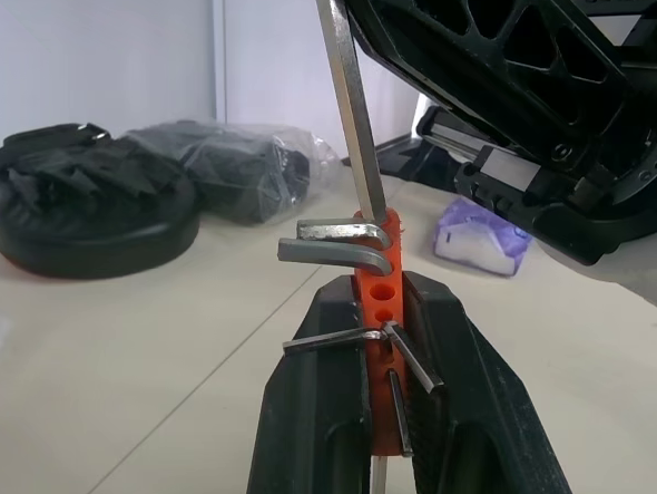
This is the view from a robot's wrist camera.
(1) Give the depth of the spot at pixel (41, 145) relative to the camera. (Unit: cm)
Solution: Roughly 45.0 cm from the viewpoint.
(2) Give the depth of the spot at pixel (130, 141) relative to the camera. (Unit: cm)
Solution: Roughly 48.0 cm from the viewpoint.
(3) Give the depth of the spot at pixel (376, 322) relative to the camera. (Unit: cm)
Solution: Roughly 7.7 cm from the viewpoint.
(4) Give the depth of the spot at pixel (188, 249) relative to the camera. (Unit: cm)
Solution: Roughly 45.8 cm from the viewpoint.
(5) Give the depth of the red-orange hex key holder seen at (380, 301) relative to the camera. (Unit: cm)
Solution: Roughly 7.7 cm from the viewpoint.
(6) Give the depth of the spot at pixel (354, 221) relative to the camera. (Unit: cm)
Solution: Roughly 7.6 cm from the viewpoint.
